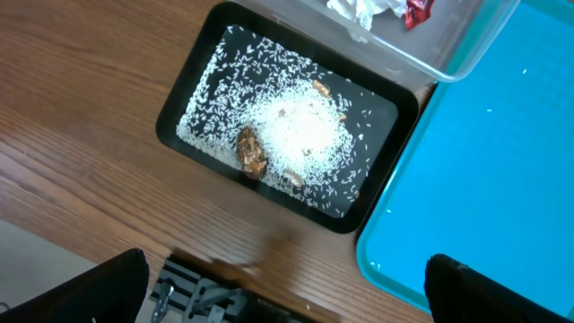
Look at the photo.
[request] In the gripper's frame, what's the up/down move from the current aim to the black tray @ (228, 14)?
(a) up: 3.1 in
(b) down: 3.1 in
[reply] (a)
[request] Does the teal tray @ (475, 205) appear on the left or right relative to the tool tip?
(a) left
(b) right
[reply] (b)
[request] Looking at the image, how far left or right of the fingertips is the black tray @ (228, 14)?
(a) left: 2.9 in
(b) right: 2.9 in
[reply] (a)
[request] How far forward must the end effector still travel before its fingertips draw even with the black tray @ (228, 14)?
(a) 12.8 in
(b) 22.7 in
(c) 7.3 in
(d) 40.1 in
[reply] (a)
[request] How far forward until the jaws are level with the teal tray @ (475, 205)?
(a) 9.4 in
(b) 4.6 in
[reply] (a)
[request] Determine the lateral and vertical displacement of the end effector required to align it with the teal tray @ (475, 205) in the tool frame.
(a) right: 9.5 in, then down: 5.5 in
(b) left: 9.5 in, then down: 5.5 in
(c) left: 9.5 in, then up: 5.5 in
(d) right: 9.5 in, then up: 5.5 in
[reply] (a)
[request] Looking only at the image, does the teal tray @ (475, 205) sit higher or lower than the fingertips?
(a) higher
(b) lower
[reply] (a)
